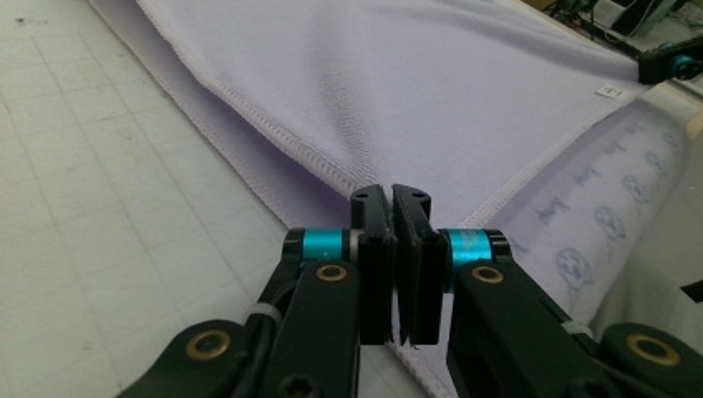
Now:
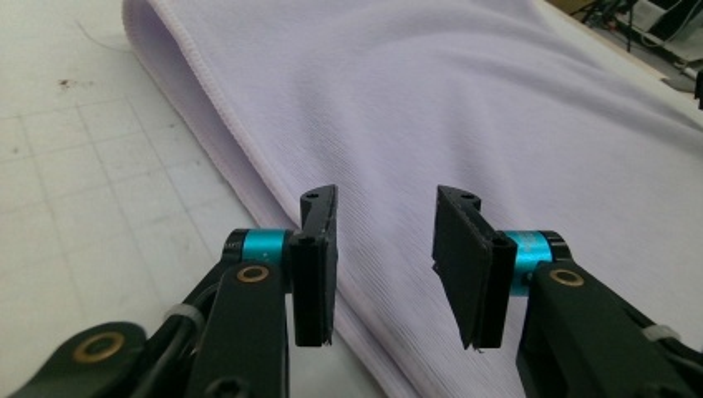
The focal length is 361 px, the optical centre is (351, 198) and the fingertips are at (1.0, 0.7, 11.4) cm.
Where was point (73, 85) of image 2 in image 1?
[29, 22]
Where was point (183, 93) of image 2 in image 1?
[132, 30]
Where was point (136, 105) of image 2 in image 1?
[88, 39]
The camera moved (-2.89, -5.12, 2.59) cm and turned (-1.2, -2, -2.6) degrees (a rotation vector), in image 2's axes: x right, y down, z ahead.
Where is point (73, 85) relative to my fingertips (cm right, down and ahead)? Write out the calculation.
Match in image 1: (29, 22)
Lens distortion: small
With the camera's turn undone = (29, 22) rotated by (1.2, 2, 2.6) degrees = (56, 4)
Shift in y = 4 - 85 = -81 px
Pixels from centre = 4 - 198 = -194 px
Depth = (focal length × move down - pixels from centre × move ahead) / shift = (361 × (-5.12) - (-194) × 2.59) / (-81) = (-1848.32 - (-502.46)) / (-81) = -1345.86 / (-81) = 16.6 cm
Right of the camera ≈ -12.9 cm
Down from the camera ≈ -5.3 cm
Offset = (right, down, depth) - fingertips = (-12.9, -5.3, 16.6) - (1.0, 0.7, 11.4) = (-13.9, -6.0, 5.2) cm
Would closing now pinch that exact spot? no
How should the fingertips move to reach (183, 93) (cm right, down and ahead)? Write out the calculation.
Match in image 1: (132, 30)
Lens distortion: small
With the camera's turn undone = (132, 30) rotated by (1.2, 2, 2.6) degrees = (155, 15)
Shift in y = 15 - 93 = -78 px
Pixels from centre = 15 - 198 = -183 px
Depth = (focal length × move down - pixels from centre × move ahead) / shift = (361 × (-5.12) - (-183) × 2.59) / (-78) = (-1848.32 - (-473.97)) / (-78) = -1374.35 / (-78) = 17.6 cm
Right of the camera = (x - centre x) × depth / focal length = (183 - 351) × 17.6 / 361 = -8.2 cm
Down from the camera = (y - centre y) × depth / focal length = (93 - 198) × 17.6 / 361 = -5.1 cm
Offset = (right, down, depth) - fingertips = (-8.2, -5.1, 17.6) - (1.0, 0.7, 11.4) = (-9.2, -5.8, 6.2) cm
Would closing now pinch that exact spot? no
